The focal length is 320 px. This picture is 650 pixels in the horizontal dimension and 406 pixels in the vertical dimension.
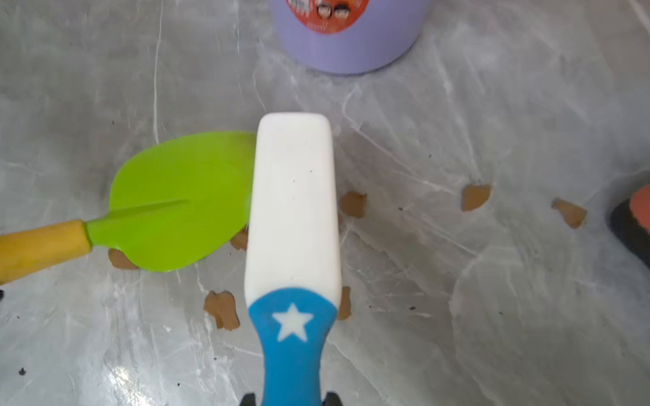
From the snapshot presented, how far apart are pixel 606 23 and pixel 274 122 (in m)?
0.397

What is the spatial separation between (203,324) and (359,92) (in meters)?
0.251

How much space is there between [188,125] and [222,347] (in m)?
0.207

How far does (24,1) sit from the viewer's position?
38.7cm

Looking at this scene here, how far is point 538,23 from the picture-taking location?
14.53 inches

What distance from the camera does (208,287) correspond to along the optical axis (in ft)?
0.829

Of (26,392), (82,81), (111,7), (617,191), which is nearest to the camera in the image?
(26,392)

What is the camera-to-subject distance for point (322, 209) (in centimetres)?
12.3

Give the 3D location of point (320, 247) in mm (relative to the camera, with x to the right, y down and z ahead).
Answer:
(-2, 15, 113)

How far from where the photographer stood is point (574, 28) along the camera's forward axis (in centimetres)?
36.7

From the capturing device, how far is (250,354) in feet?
0.768

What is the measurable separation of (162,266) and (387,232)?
0.184 metres

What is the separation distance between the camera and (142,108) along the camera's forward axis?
1.060 ft

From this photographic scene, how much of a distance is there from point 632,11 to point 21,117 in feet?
2.122

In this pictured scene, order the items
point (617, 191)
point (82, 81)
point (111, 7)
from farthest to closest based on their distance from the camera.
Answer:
point (111, 7) > point (82, 81) > point (617, 191)

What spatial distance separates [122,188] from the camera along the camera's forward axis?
0.165 m

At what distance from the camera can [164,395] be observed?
0.219 m

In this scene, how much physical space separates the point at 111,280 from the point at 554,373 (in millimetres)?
352

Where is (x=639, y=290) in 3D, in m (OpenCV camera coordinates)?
(0.230, 0.062, 0.262)

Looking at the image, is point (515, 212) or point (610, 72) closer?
point (515, 212)

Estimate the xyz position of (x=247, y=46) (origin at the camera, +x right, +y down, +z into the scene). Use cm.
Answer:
(-8.8, -16.0, 35.6)

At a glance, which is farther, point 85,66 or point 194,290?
point 85,66

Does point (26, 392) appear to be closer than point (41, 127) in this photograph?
Yes
